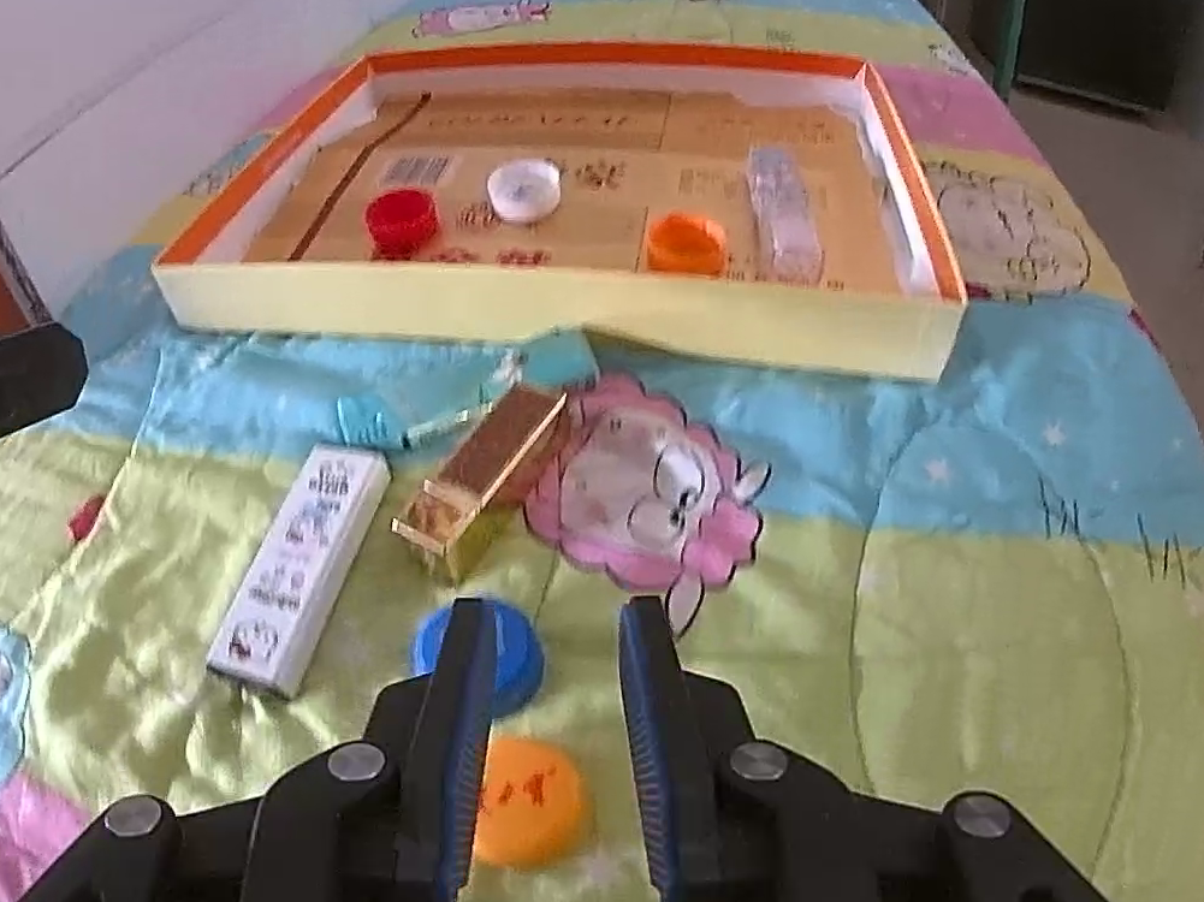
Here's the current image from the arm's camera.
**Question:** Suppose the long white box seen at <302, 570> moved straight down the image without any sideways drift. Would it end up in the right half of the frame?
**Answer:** no

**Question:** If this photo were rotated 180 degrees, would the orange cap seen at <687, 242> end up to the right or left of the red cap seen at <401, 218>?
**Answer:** left

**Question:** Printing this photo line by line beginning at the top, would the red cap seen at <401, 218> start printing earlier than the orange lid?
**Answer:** yes

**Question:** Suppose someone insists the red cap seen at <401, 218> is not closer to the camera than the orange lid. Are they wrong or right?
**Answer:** right

